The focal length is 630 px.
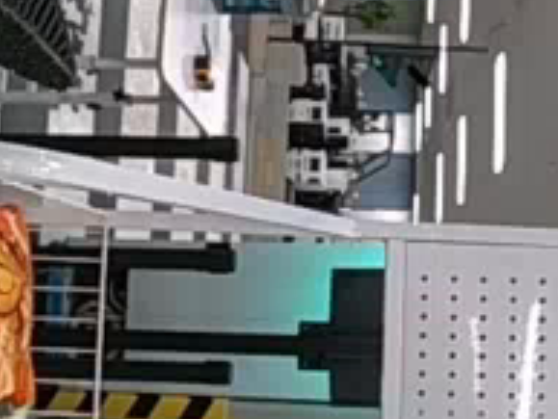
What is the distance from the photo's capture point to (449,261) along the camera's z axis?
51.6 cm

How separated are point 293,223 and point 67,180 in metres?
0.183

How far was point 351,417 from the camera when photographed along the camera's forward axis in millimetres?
2158

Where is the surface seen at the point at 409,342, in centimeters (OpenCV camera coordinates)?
(10.9, 11.1, 50.9)

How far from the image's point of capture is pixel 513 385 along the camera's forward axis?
49.8cm

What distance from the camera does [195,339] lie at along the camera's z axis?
1.456m

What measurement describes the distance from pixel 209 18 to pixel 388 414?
155.0 cm

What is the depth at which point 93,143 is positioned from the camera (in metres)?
1.801

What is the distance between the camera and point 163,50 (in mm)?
1533

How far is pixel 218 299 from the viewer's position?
2.371m

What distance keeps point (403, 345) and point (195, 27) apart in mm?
1411

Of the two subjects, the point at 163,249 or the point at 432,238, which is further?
the point at 163,249

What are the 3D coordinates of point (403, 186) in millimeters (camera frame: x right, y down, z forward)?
(1705, -310, 8477)

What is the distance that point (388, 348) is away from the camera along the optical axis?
1.673 feet

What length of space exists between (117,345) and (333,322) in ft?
1.704

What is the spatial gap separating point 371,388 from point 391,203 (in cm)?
714.0

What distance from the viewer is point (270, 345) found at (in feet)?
4.701

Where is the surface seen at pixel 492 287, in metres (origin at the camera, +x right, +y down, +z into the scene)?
(0.180, 0.065, 0.510)

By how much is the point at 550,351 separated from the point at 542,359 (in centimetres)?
1.0
